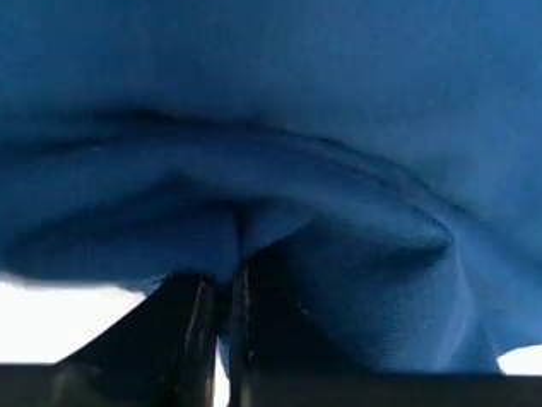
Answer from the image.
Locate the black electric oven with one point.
I can't tell, because I don't see any black electric oven.
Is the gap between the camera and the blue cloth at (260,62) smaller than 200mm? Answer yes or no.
Yes.
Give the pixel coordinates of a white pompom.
The camera can't see the white pompom from here.
